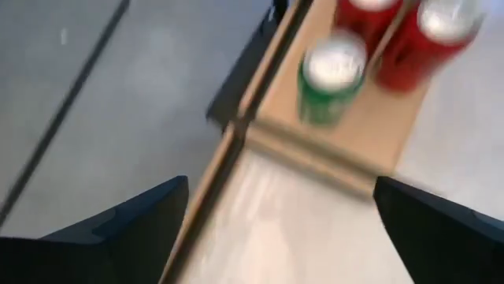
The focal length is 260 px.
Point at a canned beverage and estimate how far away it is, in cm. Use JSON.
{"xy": [333, 63], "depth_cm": 22.0}
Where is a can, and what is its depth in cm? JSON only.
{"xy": [439, 27], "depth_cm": 22.3}
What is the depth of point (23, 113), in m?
1.430
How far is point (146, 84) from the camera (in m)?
1.390
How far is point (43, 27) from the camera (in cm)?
153.3
